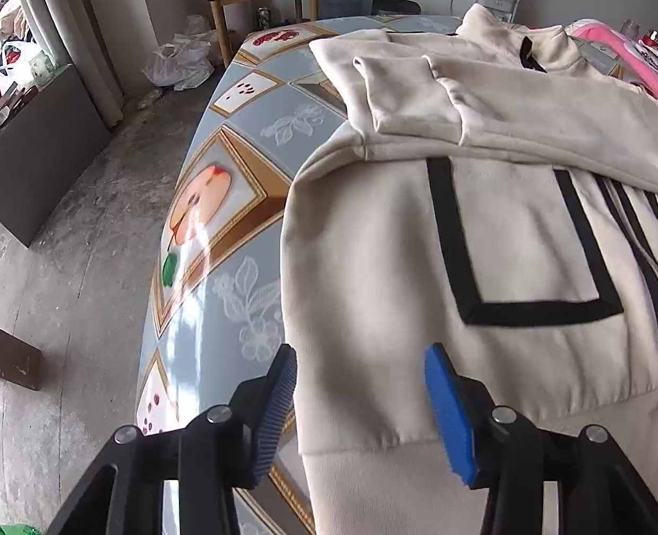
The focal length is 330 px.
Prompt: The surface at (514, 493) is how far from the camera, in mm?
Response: Roughly 46 mm from the viewpoint.

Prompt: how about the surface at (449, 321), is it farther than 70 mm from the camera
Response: Yep.

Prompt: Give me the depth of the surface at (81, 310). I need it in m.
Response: Roughly 0.676 m.

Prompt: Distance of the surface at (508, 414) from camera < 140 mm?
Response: Yep.

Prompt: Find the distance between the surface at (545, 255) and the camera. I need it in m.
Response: 0.160 m, roughly.

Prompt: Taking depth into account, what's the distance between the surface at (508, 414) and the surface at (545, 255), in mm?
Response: Approximately 128 mm.

